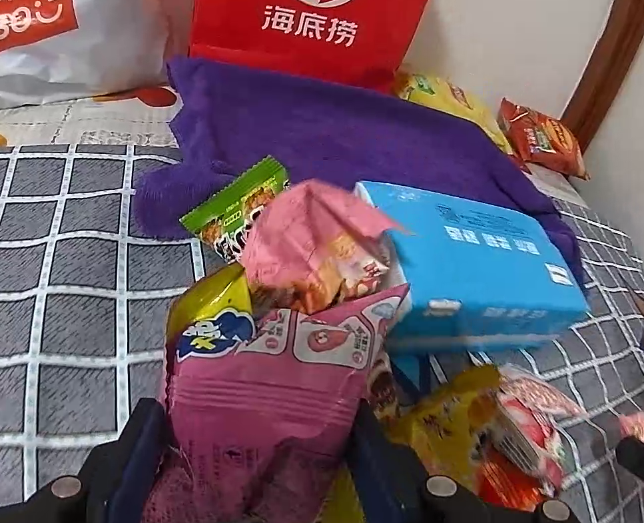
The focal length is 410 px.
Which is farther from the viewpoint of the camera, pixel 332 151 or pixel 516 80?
pixel 516 80

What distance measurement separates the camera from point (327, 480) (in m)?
0.099

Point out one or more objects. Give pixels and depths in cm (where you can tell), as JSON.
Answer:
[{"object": "pink packet", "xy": [320, 248]}, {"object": "green packet", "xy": [240, 204], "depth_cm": 20.2}, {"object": "yellow packet", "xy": [206, 308], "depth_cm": 12.3}, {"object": "magenta snack packet", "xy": [266, 414], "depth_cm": 9.7}]

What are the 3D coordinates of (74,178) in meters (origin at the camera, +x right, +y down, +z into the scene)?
(-0.159, -0.059, 0.231)

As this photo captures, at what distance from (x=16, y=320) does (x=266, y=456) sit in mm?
148

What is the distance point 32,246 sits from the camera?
0.615 ft

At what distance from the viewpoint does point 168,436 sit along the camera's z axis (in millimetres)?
98

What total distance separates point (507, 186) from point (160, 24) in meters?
0.386

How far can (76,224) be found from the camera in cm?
20.7

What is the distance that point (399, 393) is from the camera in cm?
20.4

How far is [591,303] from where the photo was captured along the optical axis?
0.339m

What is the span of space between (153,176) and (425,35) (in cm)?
48.6

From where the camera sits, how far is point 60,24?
0.822ft

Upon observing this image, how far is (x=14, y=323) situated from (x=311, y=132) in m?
0.292

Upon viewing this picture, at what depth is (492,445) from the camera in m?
0.157

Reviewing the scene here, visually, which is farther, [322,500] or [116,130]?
[116,130]

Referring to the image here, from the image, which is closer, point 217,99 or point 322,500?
point 322,500

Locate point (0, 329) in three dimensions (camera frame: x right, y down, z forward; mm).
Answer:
(-152, 29, 150)
